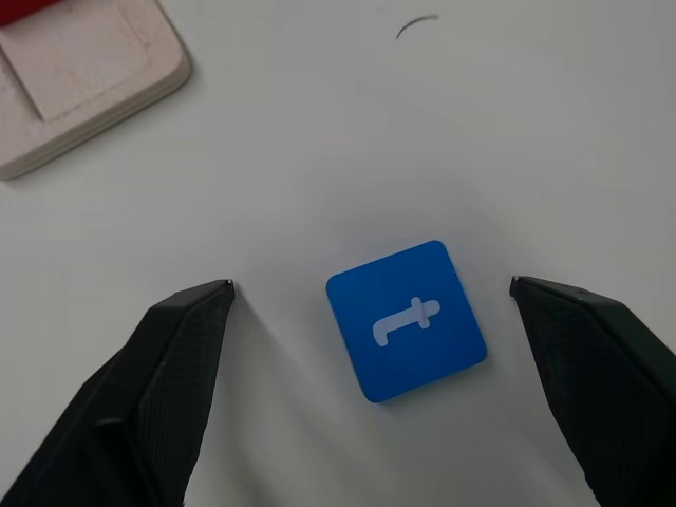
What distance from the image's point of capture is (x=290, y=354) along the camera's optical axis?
0.334 ft

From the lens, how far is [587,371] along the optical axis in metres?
0.072

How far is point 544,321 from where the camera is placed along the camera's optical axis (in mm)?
86

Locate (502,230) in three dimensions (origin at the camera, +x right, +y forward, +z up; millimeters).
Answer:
(44, 109, 6)

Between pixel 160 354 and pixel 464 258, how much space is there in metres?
0.075

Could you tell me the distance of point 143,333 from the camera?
0.229 feet

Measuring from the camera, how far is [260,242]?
0.352ft

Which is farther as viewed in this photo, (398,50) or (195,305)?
(398,50)

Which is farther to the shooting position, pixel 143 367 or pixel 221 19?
pixel 221 19

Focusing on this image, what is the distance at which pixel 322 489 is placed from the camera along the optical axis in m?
0.096

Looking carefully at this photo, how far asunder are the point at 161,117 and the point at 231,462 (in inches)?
3.54

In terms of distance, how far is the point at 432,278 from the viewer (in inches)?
3.87

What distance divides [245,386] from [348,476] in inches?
1.25

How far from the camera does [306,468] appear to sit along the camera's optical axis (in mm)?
97

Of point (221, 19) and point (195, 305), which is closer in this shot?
point (195, 305)

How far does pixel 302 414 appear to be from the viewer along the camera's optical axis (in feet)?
0.326

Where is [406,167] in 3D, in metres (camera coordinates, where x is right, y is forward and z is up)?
(0.020, 0.112, 0.023)

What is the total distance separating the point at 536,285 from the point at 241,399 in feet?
0.235

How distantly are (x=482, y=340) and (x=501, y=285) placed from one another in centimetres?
1.7

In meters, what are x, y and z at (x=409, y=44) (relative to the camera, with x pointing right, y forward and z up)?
(0.023, 0.122, 0.061)
